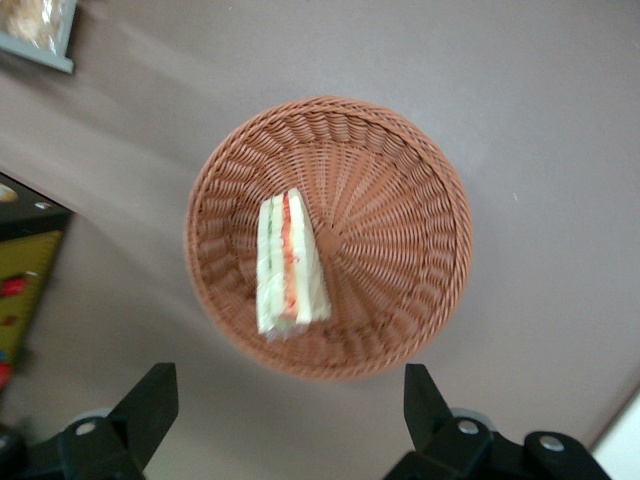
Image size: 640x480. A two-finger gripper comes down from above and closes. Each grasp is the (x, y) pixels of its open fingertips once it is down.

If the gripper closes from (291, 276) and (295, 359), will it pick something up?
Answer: No

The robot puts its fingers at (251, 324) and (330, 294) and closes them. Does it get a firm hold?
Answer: Yes

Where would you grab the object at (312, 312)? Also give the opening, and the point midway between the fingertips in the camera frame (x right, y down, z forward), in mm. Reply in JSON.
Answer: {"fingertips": [[252, 317], [328, 300]], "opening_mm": 76, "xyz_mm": [-32, 61, 371]}

